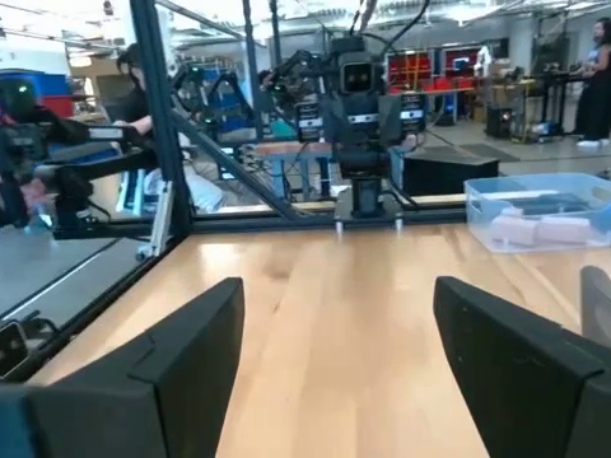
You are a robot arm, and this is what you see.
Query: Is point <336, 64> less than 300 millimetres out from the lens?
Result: No
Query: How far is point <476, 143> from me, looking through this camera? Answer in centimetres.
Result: 465.4 centimetres
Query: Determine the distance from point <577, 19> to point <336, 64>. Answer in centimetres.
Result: 492.0 centimetres
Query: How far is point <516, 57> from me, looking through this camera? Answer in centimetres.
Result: 441.4 centimetres
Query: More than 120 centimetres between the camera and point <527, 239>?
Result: No
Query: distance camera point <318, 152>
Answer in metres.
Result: 1.830 metres
